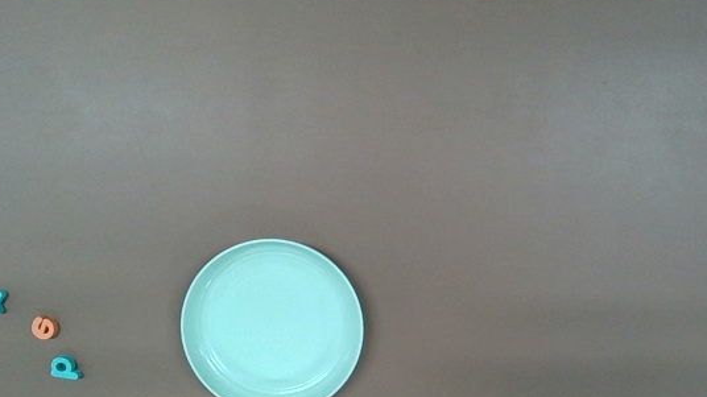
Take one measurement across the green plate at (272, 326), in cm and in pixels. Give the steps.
Physical size ≈ 20.1 cm
Opposite edges: (181, 327), (364, 327)
Size in the image = 364 − 181 = 183 px
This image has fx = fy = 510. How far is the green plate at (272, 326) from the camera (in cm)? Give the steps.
Depth = focal length × physical size ÷ size in the image = 510 × 20.1 ÷ 183 = 56.0 cm
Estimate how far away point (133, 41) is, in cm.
53.9
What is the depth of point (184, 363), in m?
0.59
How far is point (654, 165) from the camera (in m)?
0.55
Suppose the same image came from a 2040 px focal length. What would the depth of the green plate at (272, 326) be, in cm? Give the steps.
Depth = focal length × physical size ÷ size in the image = 2040 × 20.1 ÷ 183 = 224.1 cm
